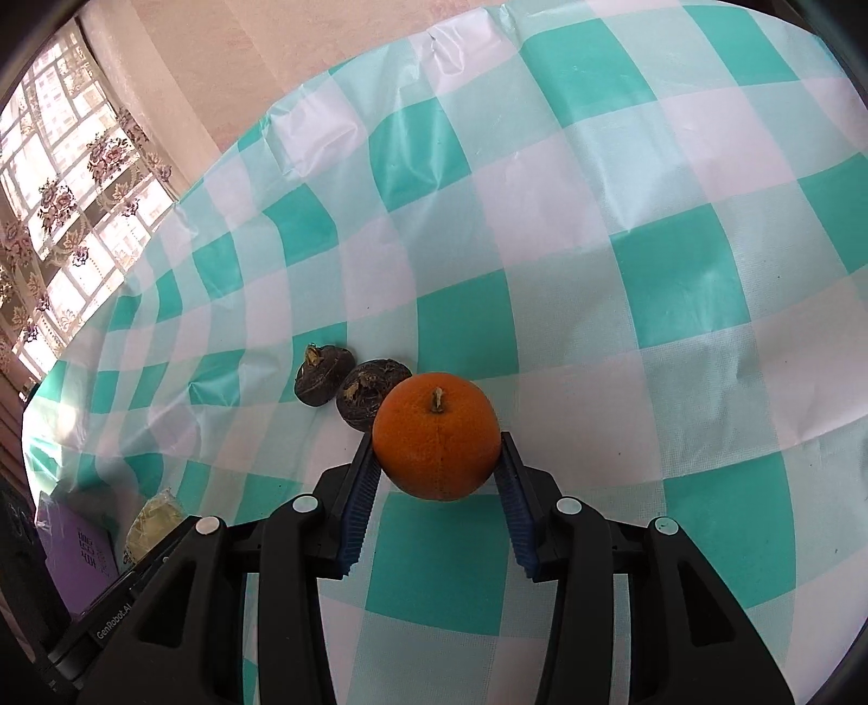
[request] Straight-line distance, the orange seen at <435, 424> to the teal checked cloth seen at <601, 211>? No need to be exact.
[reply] 5 inches
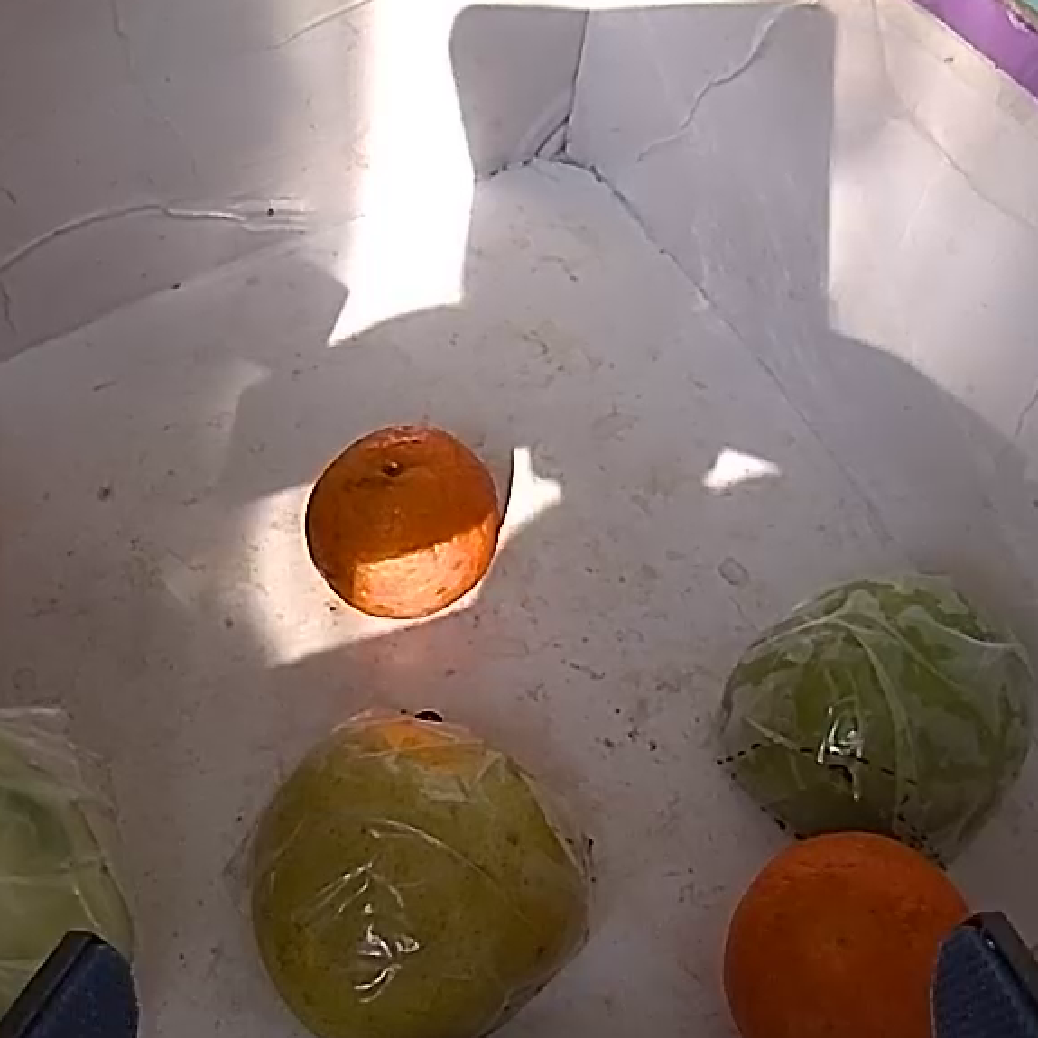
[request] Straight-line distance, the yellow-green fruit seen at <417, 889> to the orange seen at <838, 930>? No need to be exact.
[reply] 3 inches
